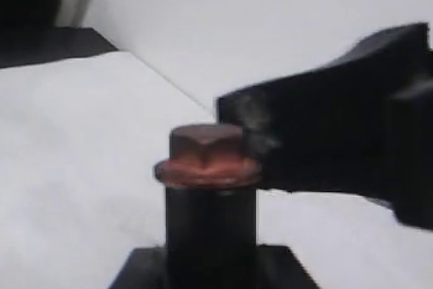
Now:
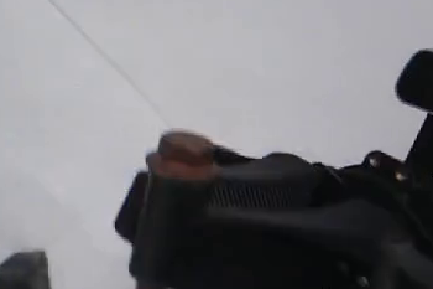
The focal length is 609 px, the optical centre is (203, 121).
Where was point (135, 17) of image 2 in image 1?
[246, 78]
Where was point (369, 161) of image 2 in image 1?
moved
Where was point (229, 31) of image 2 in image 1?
hidden
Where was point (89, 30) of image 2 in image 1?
[206, 100]
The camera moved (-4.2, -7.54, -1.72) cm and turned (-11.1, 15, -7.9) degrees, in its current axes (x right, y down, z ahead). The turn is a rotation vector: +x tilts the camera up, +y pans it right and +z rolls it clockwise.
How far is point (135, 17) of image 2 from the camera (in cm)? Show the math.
Same point in image 1: (246, 78)
Lens distortion: small
Corrected for the turn = (246, 78) rotated by (11.1, -15, 7.9) degrees = (98, -50)
Parallax in y = -50 − 17 = -67 px
Pixels from centre = -50 − 121 = -171 px
Depth = (focal length × move down − pixels from centre × move ahead) / parallax = (609 × (-7.54) − (-171) × (-1.72)) / (-67) = (-4591.86 − 294.12) / (-67) = -4885.98 / (-67) = 72.9 cm
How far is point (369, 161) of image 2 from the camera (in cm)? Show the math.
Same point in image 1: it moved, so can't triangulate
Estimated depth ≈ 23.9 cm
